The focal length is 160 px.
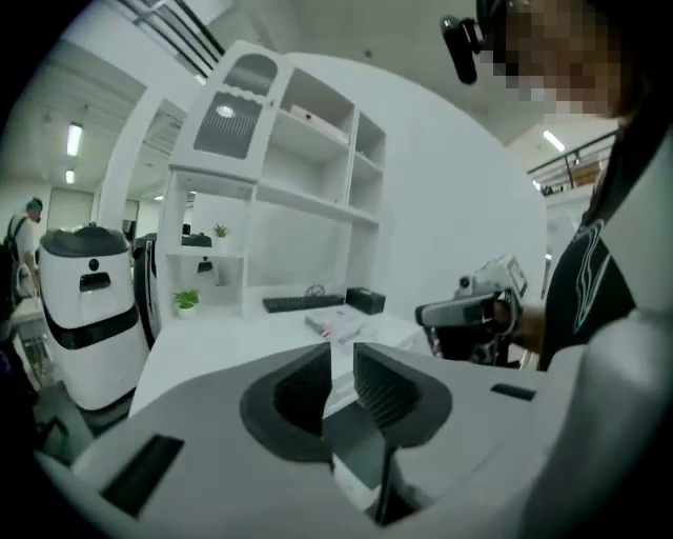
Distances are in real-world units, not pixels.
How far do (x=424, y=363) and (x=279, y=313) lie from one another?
2.299ft

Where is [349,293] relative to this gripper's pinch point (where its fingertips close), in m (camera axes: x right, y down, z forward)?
(0.058, 0.102, 0.834)

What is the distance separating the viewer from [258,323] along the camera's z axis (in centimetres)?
54.1

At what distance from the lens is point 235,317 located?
1.760 feet

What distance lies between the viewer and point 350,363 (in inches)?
16.45

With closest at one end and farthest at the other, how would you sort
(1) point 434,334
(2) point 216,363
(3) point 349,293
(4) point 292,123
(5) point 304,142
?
(1) point 434,334 → (2) point 216,363 → (4) point 292,123 → (5) point 304,142 → (3) point 349,293

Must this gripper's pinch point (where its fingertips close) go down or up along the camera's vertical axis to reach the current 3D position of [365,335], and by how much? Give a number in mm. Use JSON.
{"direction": "down", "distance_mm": 185}

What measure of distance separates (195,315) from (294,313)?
417 millimetres

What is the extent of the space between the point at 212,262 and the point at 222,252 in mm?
922

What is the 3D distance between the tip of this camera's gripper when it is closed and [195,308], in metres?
0.638

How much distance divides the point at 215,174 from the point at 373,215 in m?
0.826

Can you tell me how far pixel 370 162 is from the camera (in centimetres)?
80.1

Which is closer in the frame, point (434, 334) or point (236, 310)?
point (434, 334)

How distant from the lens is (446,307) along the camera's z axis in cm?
15.4

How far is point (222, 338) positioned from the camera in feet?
1.312

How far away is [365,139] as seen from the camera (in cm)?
92.4

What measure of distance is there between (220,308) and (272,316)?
22.9 centimetres

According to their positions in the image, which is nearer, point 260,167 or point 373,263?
point 260,167

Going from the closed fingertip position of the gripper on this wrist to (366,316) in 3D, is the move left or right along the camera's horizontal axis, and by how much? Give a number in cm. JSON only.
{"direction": "right", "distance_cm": 13.9}

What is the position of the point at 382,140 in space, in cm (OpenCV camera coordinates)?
(29.0, -84.5, 87.2)

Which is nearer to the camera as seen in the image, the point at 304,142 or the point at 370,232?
the point at 304,142

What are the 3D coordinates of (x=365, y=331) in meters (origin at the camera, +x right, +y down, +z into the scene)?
(0.098, 0.234, 0.553)

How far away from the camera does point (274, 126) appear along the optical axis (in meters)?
0.535

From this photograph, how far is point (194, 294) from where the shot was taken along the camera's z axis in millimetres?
451

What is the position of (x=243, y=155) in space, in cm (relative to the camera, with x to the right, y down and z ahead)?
(-31.6, -37.2, 41.5)

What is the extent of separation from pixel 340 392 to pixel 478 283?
1.395 ft

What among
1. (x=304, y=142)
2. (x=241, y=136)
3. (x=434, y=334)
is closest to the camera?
(x=434, y=334)
